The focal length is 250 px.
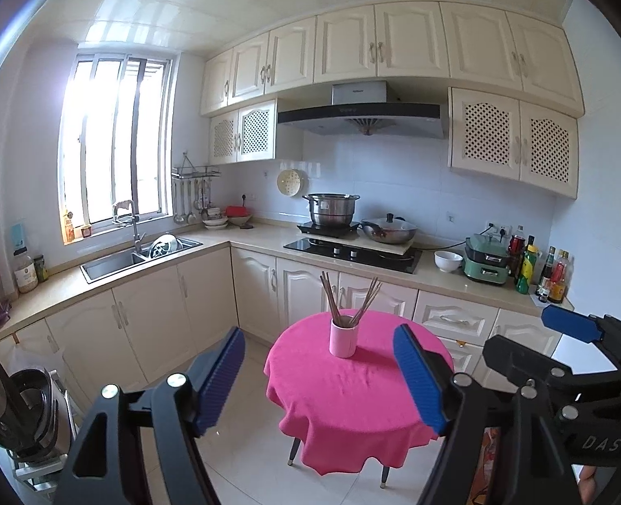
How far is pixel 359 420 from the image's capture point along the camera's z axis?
1.543 feet

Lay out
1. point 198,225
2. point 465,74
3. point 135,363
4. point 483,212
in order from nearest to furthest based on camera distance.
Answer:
point 465,74, point 135,363, point 483,212, point 198,225

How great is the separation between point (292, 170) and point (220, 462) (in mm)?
1951

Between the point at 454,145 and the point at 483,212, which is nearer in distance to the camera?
the point at 454,145

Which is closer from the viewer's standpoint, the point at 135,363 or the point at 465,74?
the point at 465,74

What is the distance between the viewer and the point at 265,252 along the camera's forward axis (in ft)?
4.874

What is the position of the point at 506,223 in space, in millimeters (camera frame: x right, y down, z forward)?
(1196, -197, 1183)

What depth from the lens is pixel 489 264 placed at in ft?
3.059

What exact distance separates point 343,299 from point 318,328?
446mm

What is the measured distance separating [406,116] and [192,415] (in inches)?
47.30

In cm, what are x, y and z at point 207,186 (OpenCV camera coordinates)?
(-89.6, -58.1, 199.7)

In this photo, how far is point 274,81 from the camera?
1311mm

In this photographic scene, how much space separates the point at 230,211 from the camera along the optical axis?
206.9 cm

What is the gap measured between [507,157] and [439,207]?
59.0 cm

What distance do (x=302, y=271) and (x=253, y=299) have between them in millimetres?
495

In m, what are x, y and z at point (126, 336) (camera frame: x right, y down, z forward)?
(-0.995, 0.434, 1.023)

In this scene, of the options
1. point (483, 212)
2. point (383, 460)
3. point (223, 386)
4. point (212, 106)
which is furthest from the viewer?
point (212, 106)

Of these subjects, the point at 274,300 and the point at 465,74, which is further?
the point at 274,300

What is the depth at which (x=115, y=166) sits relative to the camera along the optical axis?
1.332 metres

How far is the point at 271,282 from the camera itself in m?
1.523

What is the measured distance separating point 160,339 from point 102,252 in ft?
2.428

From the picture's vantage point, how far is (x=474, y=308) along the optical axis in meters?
0.915

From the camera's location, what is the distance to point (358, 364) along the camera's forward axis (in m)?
0.669
